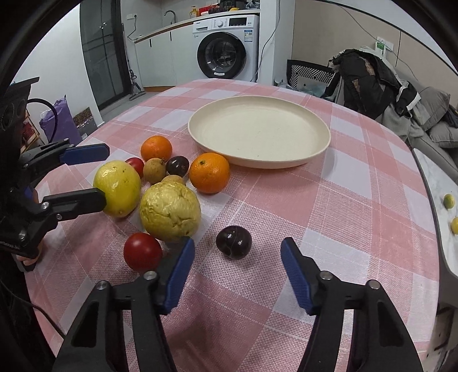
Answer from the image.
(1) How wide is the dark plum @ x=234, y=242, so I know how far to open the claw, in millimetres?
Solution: 25 millimetres
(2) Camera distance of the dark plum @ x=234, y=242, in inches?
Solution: 4.6 inches
